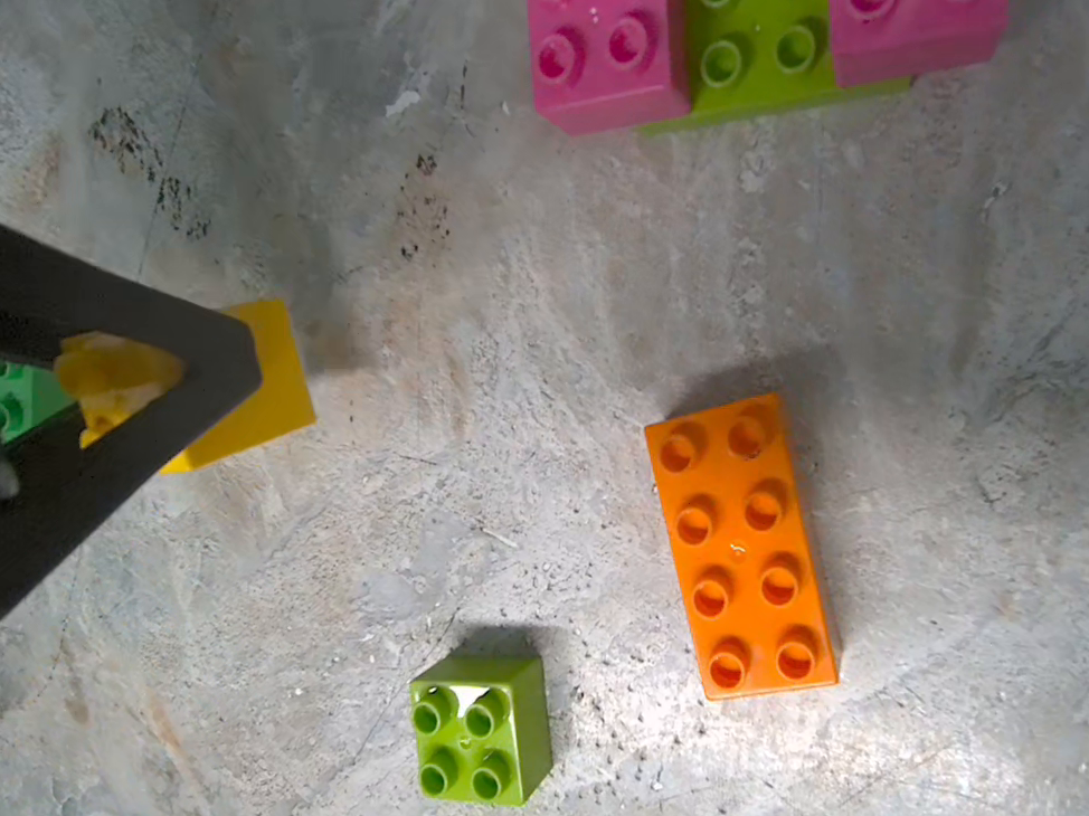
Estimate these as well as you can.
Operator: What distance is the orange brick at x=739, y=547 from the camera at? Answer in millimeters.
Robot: about 177 millimeters
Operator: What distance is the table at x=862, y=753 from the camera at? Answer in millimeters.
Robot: about 193 millimeters
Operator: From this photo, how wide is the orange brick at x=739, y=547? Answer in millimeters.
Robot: about 32 millimeters
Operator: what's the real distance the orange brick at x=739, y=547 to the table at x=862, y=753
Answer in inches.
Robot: about 2.5 inches
